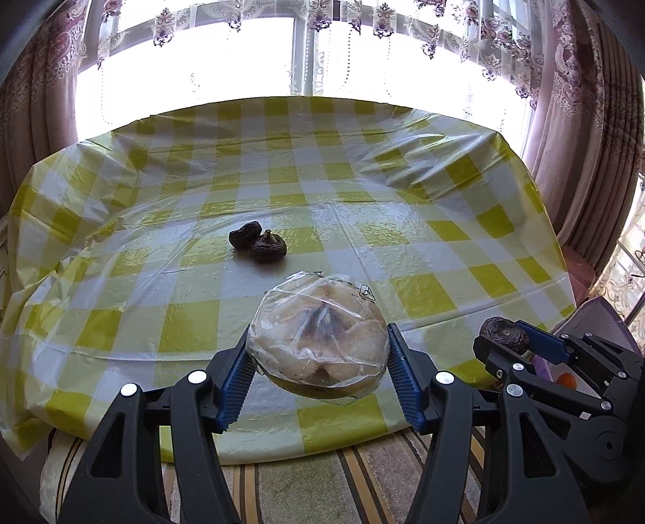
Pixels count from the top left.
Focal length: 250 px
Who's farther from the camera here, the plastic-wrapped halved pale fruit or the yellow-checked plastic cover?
The yellow-checked plastic cover is deeper.
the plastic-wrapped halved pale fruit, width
Probably around 6.1 cm.
